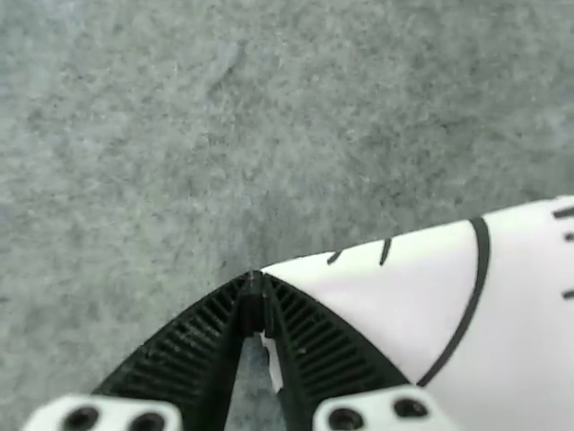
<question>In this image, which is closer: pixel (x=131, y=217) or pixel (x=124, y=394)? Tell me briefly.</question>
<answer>Between pixel (x=131, y=217) and pixel (x=124, y=394), the one that comes first in depth is pixel (x=124, y=394).</answer>
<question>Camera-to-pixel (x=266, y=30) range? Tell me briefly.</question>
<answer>Measured from the camera, pixel (x=266, y=30) is 5.1 inches away.</answer>
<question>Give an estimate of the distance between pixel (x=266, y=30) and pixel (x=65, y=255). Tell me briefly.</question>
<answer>The Euclidean distance from pixel (x=266, y=30) to pixel (x=65, y=255) measures 3.7 inches.</answer>
